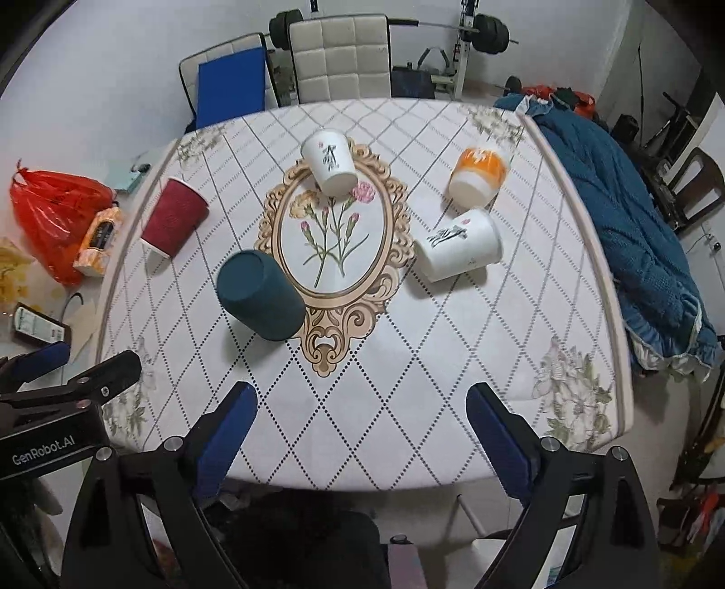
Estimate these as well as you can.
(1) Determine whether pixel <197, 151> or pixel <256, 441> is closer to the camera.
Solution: Pixel <256, 441>
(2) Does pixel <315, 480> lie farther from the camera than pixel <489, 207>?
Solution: No
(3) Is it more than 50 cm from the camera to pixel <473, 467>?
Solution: No
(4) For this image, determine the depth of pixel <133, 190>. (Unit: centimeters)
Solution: About 45.8 cm
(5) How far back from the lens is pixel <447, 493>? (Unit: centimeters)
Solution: About 83.2 cm
